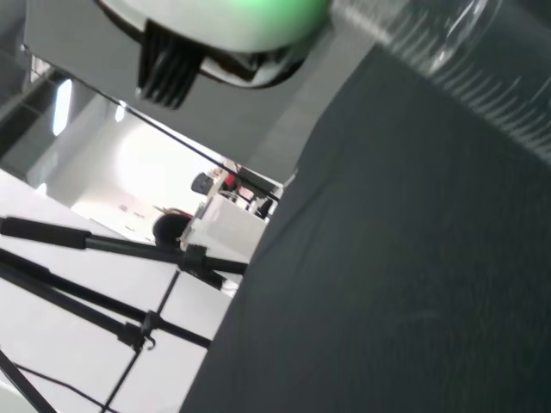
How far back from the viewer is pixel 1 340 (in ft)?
5.705

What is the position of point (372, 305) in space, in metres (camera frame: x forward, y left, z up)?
(0.284, -0.051, -0.053)

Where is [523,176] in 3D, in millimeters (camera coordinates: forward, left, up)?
(219, -101, 13)

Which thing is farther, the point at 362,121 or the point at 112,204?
the point at 112,204

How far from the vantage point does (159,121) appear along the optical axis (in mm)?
2483

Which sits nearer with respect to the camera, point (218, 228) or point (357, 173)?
point (357, 173)

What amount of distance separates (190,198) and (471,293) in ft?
22.064

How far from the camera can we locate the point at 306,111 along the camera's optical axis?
2.160 m

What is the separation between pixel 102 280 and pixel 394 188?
184.4 cm

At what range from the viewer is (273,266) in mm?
581

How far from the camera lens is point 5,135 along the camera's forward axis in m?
6.637

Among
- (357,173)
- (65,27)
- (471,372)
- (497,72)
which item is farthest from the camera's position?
(65,27)

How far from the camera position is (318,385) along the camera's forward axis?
0.961 ft

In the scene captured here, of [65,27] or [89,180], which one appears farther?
[89,180]

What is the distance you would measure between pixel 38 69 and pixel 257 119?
5445mm

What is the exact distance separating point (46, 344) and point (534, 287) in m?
1.872

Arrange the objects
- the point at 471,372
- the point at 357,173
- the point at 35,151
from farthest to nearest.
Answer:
the point at 35,151
the point at 357,173
the point at 471,372

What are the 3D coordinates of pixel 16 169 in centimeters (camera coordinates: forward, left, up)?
(664.0, 326.3, 47.0)

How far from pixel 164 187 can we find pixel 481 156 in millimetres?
6706

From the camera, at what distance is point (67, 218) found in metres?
2.191

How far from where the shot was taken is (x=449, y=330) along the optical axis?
0.676 feet

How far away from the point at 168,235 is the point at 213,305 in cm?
95.9

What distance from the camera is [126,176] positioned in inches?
266.12
